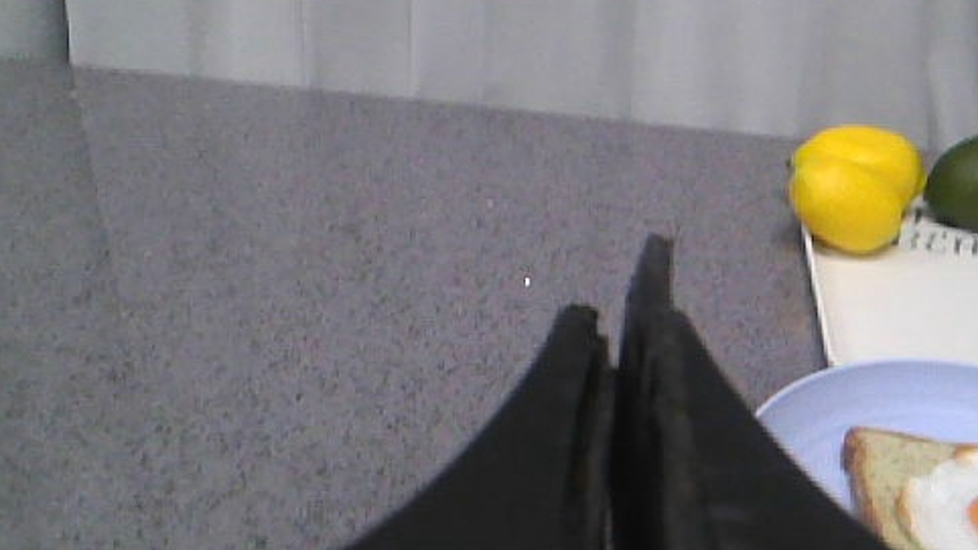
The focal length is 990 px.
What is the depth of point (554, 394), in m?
0.097
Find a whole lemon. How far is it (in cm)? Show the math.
Position in the image: (841, 199)
Edge pixels: (791, 187), (899, 223)
Apparent span = sqrt((899 - 791)^2 + (223 - 187)^2) = 114 px
Actual span: about 7.1 cm
Depth = focal length * actual span / apparent span = 990 * 7.1 / 114 = 61.7 cm
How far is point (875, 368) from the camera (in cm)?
47.9
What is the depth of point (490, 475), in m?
0.080
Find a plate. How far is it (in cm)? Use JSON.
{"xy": [944, 400], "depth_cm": 48.3}
